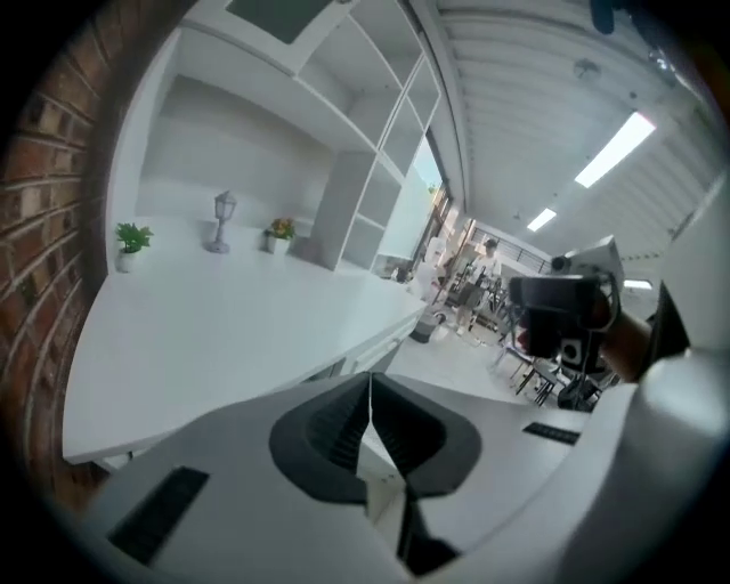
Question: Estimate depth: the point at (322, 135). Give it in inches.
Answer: 20.8

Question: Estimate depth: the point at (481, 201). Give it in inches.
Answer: 127.4

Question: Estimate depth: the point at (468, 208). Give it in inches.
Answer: 141.8

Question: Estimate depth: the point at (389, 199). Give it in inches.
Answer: 33.2

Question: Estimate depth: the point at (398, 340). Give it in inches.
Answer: 23.4

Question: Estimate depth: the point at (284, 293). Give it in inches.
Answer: 15.9

